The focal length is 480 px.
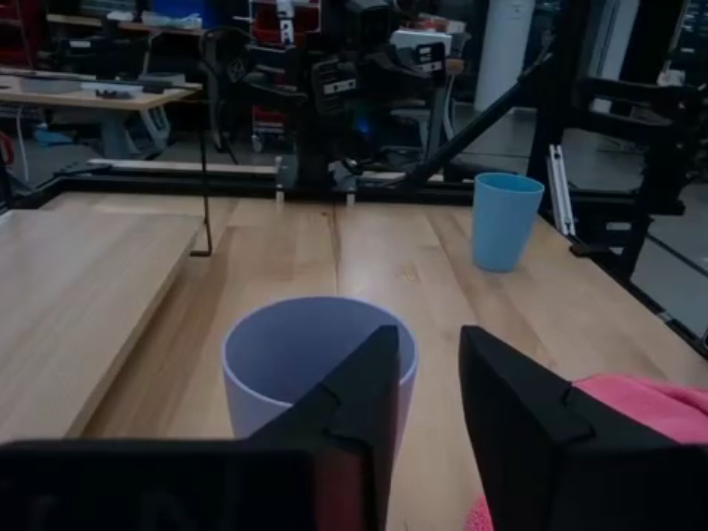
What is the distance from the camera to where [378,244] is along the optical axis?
1.940ft

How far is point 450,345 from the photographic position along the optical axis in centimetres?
40.3

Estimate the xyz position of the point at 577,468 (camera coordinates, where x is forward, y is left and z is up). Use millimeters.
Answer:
(53, -26, -24)

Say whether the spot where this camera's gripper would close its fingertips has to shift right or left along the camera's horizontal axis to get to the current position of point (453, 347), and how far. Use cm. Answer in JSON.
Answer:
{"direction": "right", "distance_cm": 6.6}

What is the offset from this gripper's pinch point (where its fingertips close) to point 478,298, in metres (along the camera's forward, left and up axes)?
(0.371, -0.108, -0.014)

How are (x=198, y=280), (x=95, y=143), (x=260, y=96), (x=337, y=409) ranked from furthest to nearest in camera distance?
(x=95, y=143), (x=260, y=96), (x=198, y=280), (x=337, y=409)

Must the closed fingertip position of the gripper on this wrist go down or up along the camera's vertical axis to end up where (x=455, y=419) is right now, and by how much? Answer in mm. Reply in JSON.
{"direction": "down", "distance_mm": 88}

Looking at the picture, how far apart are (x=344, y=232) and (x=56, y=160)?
3480 millimetres

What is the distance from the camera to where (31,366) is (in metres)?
0.29

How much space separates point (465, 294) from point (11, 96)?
7.118ft

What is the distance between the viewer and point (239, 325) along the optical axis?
204mm

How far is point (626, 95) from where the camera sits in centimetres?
77.8

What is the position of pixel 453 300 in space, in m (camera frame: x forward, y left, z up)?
(0.473, -0.100, -0.035)

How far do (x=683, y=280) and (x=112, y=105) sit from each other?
9.441 feet

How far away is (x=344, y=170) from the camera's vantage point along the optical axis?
745mm

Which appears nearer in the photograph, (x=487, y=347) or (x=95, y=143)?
(x=487, y=347)

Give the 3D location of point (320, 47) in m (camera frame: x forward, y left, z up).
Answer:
(0.592, 0.040, 0.267)

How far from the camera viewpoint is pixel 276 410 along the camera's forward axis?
0.548ft

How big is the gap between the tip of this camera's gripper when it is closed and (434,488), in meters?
0.20

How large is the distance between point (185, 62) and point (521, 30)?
9.307ft

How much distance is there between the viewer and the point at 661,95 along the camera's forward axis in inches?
28.91

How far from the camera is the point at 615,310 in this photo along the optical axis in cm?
47.3

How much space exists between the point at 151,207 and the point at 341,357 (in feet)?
1.81

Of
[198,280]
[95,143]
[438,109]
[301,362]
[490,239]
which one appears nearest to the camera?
[301,362]

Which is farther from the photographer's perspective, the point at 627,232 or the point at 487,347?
the point at 627,232

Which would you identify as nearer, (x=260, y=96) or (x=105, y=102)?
(x=260, y=96)

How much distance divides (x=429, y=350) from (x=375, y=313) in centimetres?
18.5
